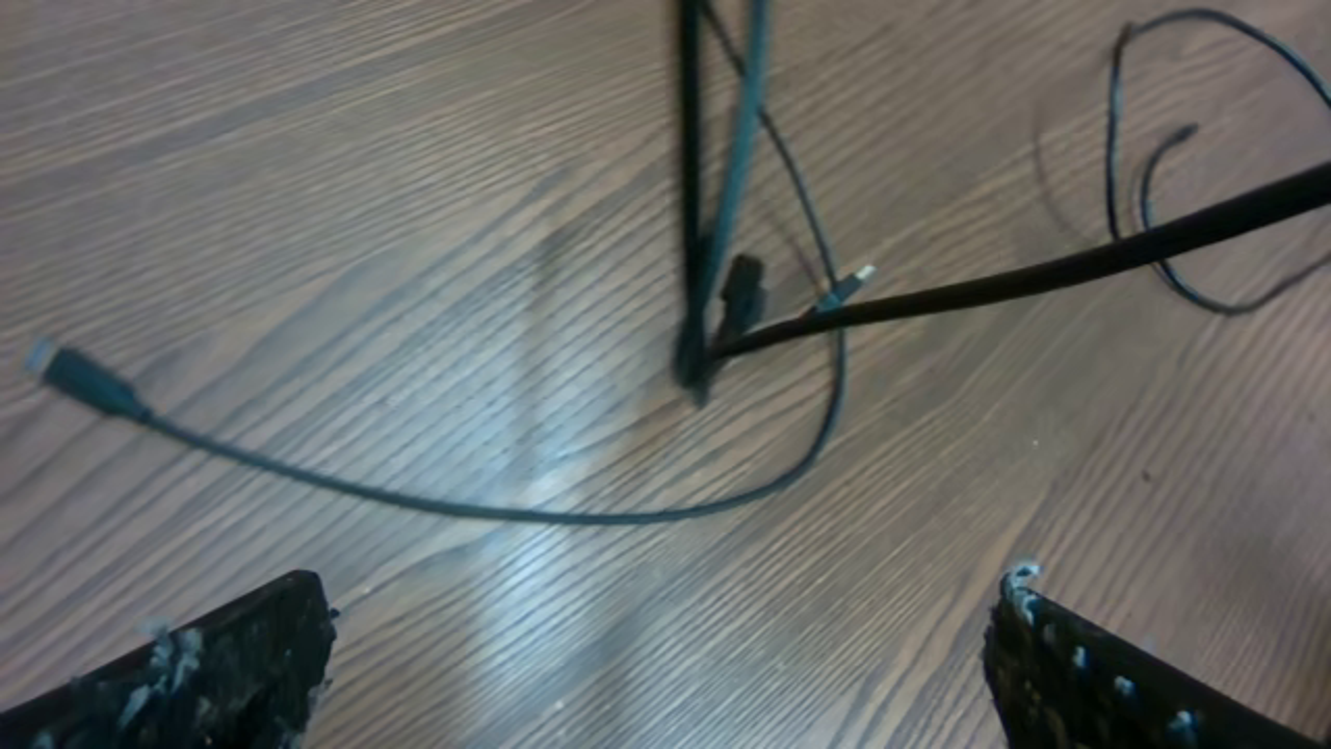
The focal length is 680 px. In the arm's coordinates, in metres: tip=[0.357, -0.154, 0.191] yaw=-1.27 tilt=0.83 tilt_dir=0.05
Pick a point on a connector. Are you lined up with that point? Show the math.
Connector: pixel (67, 371)
Spot straight below the gripper: (531, 612)
Gap right in the image ≈ -0.180 m
Gap up in the image ≈ 0.083 m
Image right, in the arm's axes = (cos(yaw), sin(yaw)) = (cos(-1.27), sin(-1.27)) = (0.296, -0.955)
Image up, in the arm's axes = (-sin(yaw), cos(yaw)) = (0.955, 0.296)
Move = gap right × image right + gap up × image up = -0.180 × (0.296, -0.955) + 0.083 × (0.955, 0.296) = (0.026, 0.196) m
Goal = tip + move = (0.357, -0.154) + (0.026, 0.196) = (0.383, 0.042) m
Distance to move = √(0.026² + 0.196²) = 0.198 m
Lined up (within 0.02 m)? 0.198 ≥ 0.02, so no
